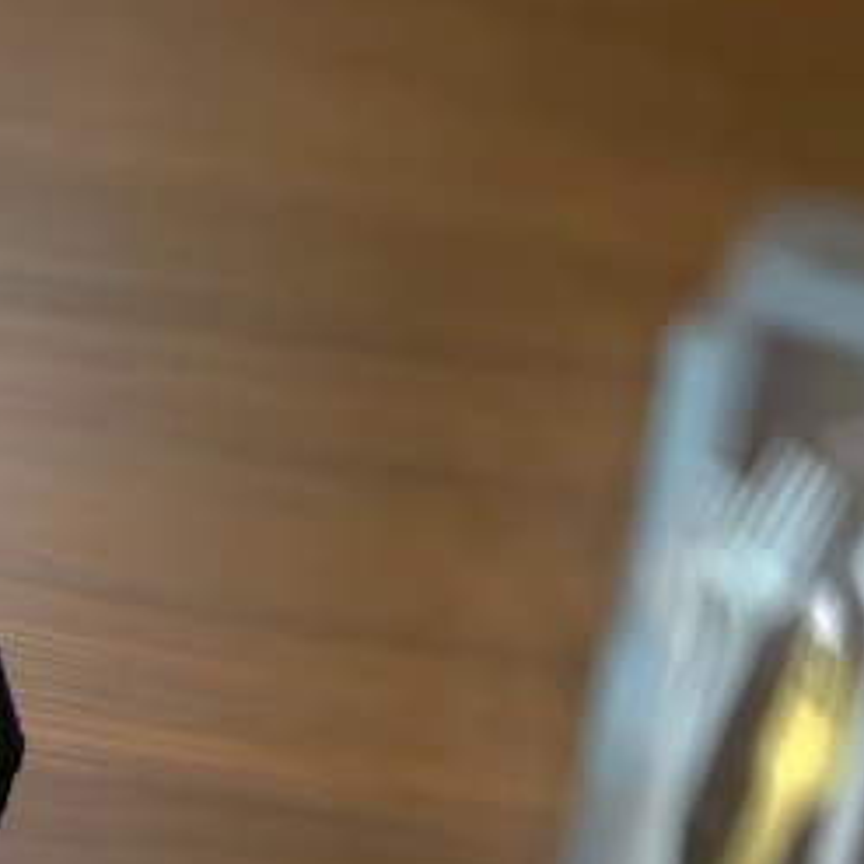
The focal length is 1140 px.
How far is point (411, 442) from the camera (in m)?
0.39
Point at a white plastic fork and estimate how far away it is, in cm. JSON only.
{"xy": [753, 543], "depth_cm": 40.3}
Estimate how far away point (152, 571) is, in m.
0.36
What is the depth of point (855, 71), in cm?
46.3
